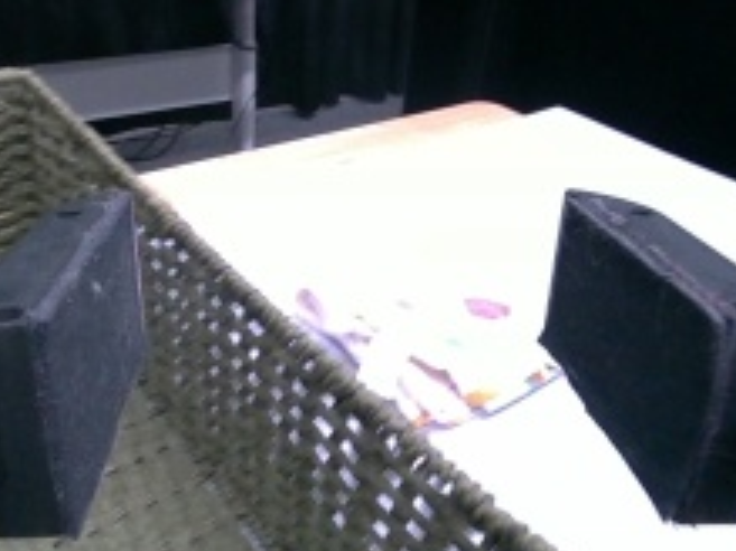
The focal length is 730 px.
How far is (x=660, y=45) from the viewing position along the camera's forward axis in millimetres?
1071

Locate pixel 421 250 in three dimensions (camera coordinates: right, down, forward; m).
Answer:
(0.035, -0.017, 0.496)

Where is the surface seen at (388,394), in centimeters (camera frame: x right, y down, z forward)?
(0.9, 6.1, 37.0)

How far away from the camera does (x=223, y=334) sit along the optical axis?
258mm

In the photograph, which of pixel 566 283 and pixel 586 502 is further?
pixel 586 502

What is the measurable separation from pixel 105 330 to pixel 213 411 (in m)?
0.204

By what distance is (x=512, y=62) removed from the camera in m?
1.365

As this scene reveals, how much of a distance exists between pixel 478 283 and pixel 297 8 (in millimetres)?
1706

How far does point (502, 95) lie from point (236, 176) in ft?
2.970

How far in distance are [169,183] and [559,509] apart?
0.393m

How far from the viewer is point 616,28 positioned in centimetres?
114.2

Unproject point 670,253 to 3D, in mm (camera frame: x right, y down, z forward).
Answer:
(37, -3, 93)

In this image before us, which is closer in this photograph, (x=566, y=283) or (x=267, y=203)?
(x=566, y=283)

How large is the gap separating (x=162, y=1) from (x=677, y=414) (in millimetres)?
1875

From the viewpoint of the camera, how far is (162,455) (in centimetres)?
31.6

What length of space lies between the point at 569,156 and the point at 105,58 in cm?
139.6

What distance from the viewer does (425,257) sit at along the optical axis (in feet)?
1.610

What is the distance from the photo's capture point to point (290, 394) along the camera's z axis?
23.1 cm

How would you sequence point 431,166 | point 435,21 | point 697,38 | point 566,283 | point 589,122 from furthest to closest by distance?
point 435,21, point 697,38, point 589,122, point 431,166, point 566,283

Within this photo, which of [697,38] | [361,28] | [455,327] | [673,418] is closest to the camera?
[673,418]

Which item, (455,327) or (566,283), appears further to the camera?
(455,327)

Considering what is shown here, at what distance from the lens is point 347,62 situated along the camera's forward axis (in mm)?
2181

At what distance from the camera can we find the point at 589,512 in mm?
323
